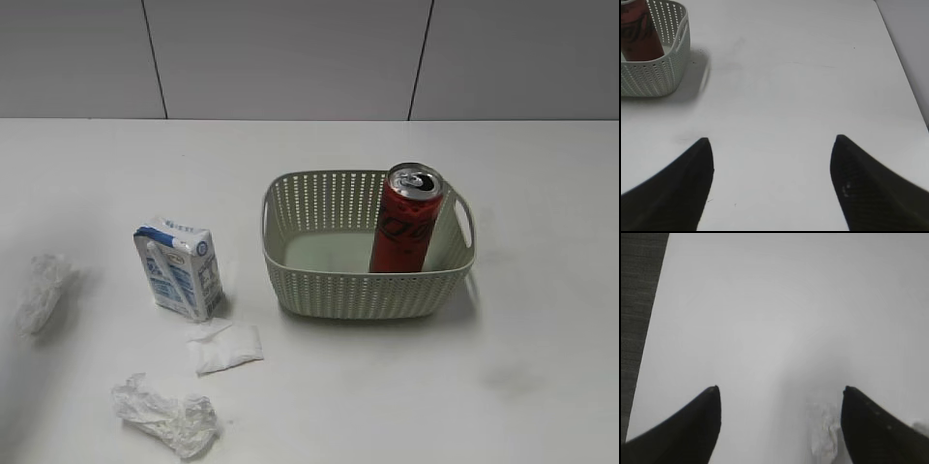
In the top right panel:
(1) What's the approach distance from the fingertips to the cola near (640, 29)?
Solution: About 23.6 cm
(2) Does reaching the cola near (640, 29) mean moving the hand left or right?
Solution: Left
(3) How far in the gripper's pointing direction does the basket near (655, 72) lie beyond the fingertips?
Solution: About 21.6 cm
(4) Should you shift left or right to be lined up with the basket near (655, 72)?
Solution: Left
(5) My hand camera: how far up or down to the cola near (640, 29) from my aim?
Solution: Up by 3.6 cm
